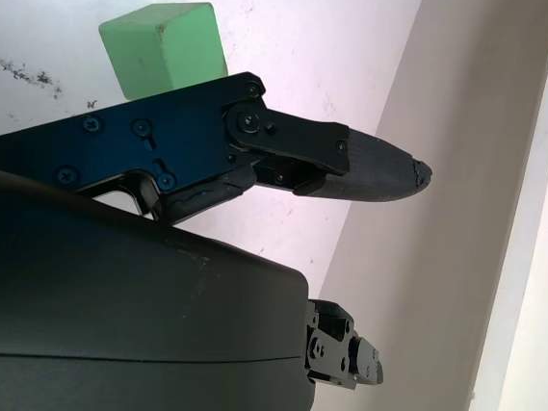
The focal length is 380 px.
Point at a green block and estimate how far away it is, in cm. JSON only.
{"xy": [165, 46], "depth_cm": 19.9}
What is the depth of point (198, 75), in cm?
22.7
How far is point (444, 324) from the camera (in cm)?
70.5
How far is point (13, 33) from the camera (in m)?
0.182
